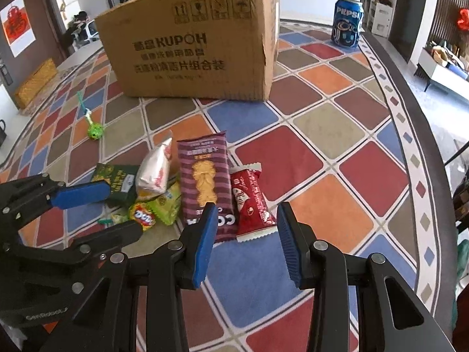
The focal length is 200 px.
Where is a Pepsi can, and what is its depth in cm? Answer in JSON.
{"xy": [347, 11], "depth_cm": 28.0}
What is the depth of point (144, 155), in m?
0.206
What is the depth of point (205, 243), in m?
0.087
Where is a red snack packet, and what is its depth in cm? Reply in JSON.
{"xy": [257, 222], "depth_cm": 14.3}
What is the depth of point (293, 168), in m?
0.184
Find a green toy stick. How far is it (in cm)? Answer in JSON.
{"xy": [95, 130], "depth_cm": 21.8}
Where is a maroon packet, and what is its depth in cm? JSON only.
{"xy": [204, 156], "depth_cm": 16.5}
